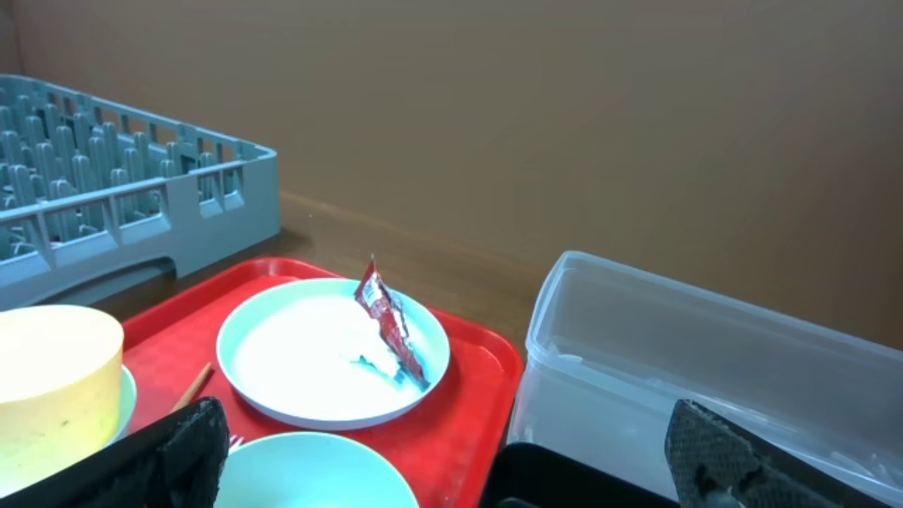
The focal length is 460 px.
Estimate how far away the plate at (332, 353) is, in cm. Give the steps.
Real size ≈ 17.9 cm
Edges: (217, 354), (449, 354)
Size in pixels = 449 - 217 = 232 px
Distance from the camera = focal length * real size / size in pixels = 460 * 17.9 / 232 = 35.5 cm
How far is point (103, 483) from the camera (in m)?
0.06
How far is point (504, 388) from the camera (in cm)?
38.6
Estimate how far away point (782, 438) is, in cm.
38.5
